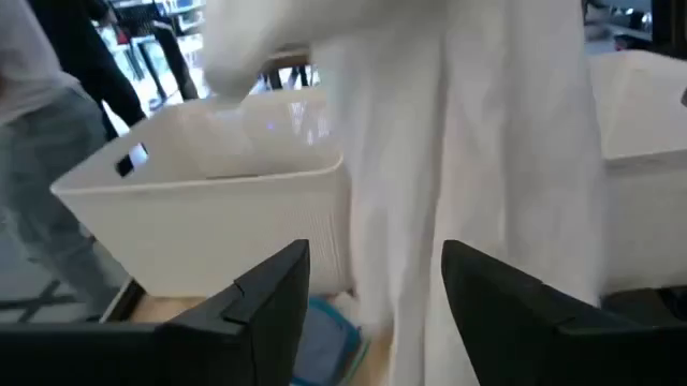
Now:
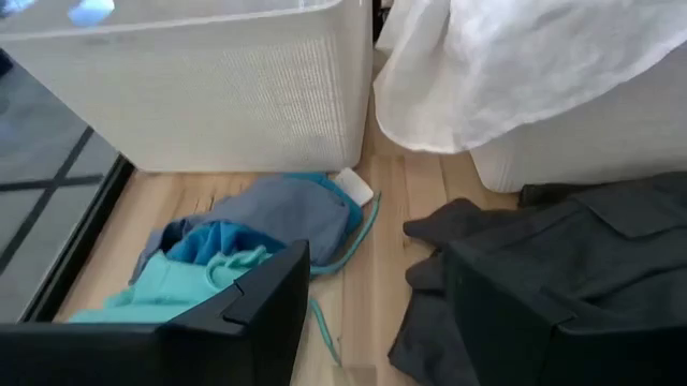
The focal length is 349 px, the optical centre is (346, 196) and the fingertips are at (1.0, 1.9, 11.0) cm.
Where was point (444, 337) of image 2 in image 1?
out of view
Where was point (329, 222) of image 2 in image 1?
[327, 348]
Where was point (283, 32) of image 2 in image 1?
[296, 189]
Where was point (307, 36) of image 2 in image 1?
[315, 193]
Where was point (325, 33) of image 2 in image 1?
[329, 191]
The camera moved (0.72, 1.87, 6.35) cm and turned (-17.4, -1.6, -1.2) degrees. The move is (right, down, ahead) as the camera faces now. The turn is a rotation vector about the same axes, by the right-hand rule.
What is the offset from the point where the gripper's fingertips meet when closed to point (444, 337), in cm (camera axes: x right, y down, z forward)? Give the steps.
In image 1: out of view, so can't triangulate
Estimated depth ≈ 29.5 cm
Right of the camera = (x - centre x) · depth / focal length = (444 - 346) · 29.5 / 349 = 8.3 cm
Down from the camera = (y - centre y) · depth / focal length = (337 - 196) · 29.5 / 349 = 11.9 cm
From the fingertips = (right, down, depth) - fingertips = (8.3, 11.9, 29.5) - (1.0, 1.9, 11.0) = (7.3, 10.0, 18.5) cm
Would the fingertips close on that exact spot? no
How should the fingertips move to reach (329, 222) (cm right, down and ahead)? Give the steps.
In image 1: (327, 348)
Lens distortion: small, but the parallax is too slight for a reliable depth
Estimated depth ≈ 36.9 cm
Right of the camera = (x - centre x) · depth / focal length = (329 - 346) · 36.9 / 349 = -1.8 cm
Down from the camera = (y - centre y) · depth / focal length = (222 - 196) · 36.9 / 349 = 2.7 cm
From the fingertips = (right, down, depth) - fingertips = (-1.8, 2.7, 36.9) - (1.0, 1.9, 11.0) = (-2.8, 0.8, 25.9) cm
Would the fingertips close on that exact spot? no
